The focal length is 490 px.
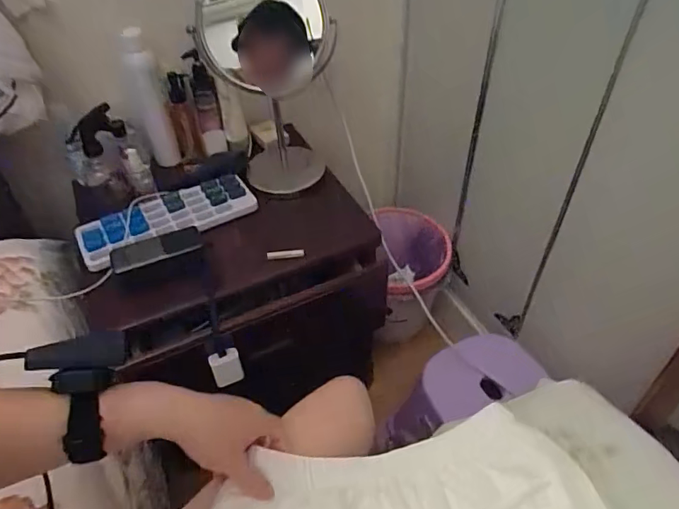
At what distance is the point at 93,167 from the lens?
0.860 meters

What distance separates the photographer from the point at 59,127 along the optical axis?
2.663 ft

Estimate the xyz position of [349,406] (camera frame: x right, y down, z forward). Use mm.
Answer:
(14, 200, 645)

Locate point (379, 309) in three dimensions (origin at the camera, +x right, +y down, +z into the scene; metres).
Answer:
(0.075, 0.103, 0.911)

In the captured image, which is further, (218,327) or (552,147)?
(552,147)

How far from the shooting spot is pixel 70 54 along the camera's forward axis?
0.822 meters

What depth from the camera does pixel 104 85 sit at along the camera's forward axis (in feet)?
2.814

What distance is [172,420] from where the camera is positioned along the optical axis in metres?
0.407

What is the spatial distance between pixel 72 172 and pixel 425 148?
96.5cm

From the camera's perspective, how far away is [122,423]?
1.288 feet

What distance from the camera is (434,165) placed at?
1560 mm

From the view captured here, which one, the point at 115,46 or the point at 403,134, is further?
the point at 403,134

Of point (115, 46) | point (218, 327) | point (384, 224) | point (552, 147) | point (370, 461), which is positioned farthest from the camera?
point (384, 224)

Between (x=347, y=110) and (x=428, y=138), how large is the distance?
0.261 meters

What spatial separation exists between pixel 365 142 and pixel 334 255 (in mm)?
761

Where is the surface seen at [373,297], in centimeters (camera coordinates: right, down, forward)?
(6.1, 7.7, 88.2)

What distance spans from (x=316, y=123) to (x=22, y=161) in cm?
77.6

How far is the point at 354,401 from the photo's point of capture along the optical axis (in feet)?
2.126

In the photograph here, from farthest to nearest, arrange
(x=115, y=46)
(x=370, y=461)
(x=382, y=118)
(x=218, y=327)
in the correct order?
(x=382, y=118), (x=115, y=46), (x=218, y=327), (x=370, y=461)

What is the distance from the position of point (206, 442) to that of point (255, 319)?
0.321m

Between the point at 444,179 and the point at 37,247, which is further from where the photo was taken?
the point at 444,179

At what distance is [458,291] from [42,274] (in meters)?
0.891

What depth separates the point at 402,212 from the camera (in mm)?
1239
